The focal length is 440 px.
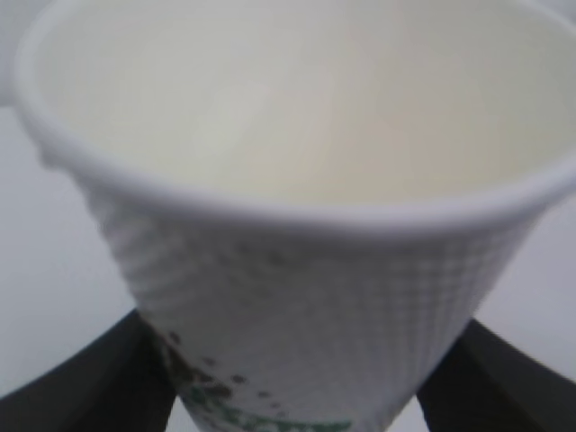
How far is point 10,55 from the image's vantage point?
36.1 cm

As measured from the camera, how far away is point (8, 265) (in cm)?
24.9

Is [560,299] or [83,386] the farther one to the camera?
[560,299]

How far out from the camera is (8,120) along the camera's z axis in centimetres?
35.3

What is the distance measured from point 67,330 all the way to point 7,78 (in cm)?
25.7

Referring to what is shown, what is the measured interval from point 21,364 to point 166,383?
0.479 ft

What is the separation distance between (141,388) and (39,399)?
0.023 m

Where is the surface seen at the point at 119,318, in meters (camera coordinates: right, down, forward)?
(-0.088, 0.061, 0.232)

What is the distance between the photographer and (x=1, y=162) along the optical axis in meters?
0.313

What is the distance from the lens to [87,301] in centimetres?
23.7

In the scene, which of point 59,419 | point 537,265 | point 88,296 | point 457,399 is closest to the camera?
point 59,419

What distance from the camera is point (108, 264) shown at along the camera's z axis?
0.258 metres

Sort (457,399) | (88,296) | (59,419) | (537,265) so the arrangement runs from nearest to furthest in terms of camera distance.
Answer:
1. (59,419)
2. (457,399)
3. (88,296)
4. (537,265)

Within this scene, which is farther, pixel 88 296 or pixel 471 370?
pixel 88 296

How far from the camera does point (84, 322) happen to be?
227 millimetres

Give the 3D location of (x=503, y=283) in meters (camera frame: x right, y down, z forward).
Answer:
(0.137, 0.052, 0.283)

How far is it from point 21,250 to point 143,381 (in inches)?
8.27

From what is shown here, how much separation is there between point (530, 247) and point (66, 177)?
1.077 feet

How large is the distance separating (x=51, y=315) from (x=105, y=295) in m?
0.027

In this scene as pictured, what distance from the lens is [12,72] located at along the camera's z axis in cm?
37.2

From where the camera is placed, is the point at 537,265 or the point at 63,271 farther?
the point at 537,265

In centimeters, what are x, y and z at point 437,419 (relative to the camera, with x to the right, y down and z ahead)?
(3.2, 4.7, 9.5)

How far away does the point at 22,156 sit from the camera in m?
0.322
